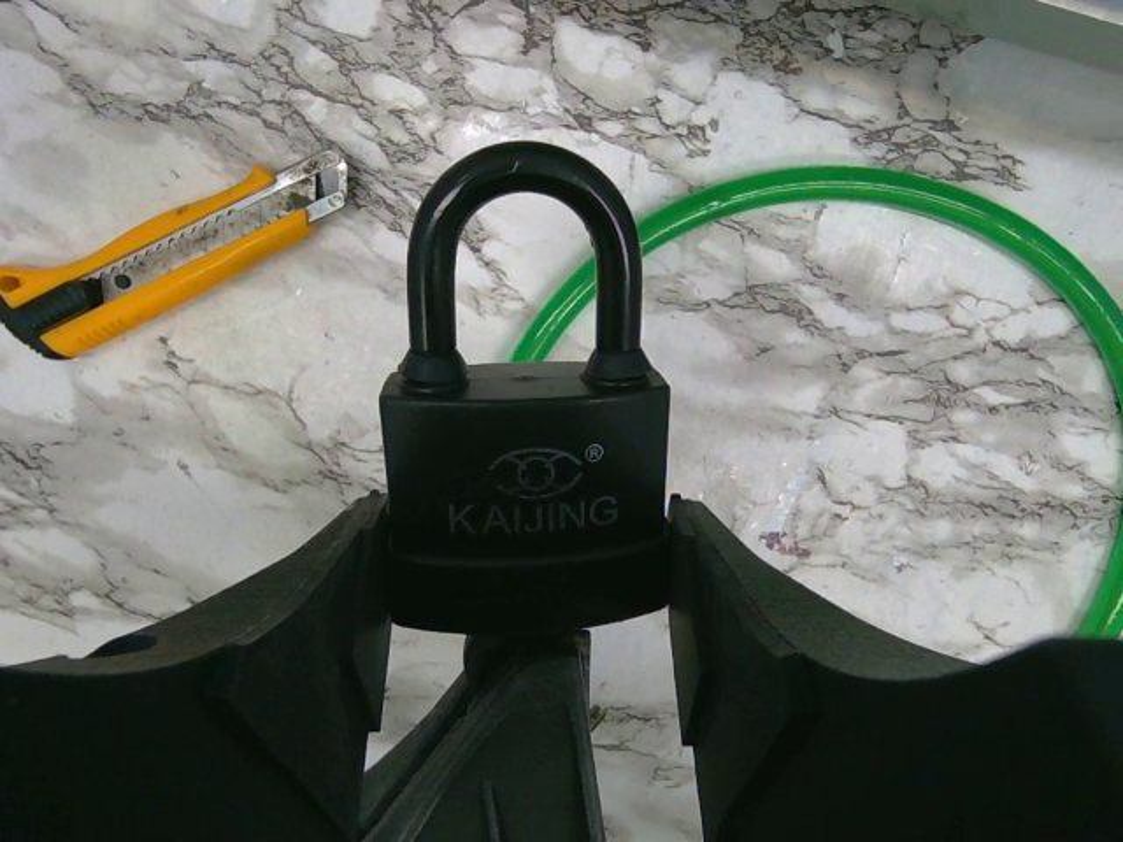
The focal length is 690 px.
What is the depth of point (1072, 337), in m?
0.28
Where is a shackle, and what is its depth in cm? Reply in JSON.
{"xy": [497, 171], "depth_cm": 11.8}
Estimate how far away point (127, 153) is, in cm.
25.0
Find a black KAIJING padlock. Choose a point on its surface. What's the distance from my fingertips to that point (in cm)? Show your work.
Where the fingertips would meet: at (536, 516), depth: about 14.9 cm
Black KAIJING padlock: at (529, 465), depth: about 12.3 cm
Forward = object depth - fingertip depth = 12.3 - 14.9 = -2.6 cm
Right of the fingertips: about 0.0 cm
Down from the fingertips: about -1.2 cm
Total distance = sqrt(forward^2 + right^2 + down^2) = sqrt((-2.6)^2 + 0.0^2 + (-1.2)^2) = 2.9 cm
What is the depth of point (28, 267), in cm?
26.2
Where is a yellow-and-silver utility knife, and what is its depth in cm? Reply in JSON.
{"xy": [72, 307], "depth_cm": 24.9}
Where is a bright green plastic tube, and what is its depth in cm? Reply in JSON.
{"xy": [902, 192], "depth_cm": 25.2}
